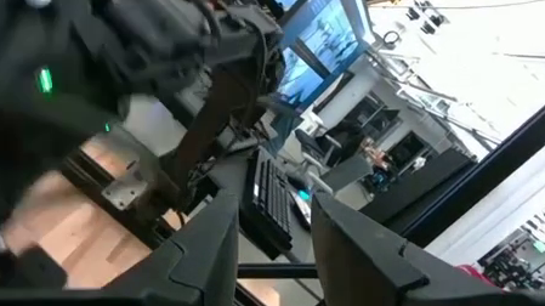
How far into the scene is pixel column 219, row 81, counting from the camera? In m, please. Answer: About 0.50 metres.
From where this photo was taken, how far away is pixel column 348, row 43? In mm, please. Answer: About 1289 millimetres.
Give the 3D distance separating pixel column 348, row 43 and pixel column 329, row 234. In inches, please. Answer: About 50 inches.
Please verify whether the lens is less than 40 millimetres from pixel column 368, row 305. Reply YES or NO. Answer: NO.
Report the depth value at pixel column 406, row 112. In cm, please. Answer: About 488 centimetres.
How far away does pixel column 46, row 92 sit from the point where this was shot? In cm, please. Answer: About 20 centimetres.
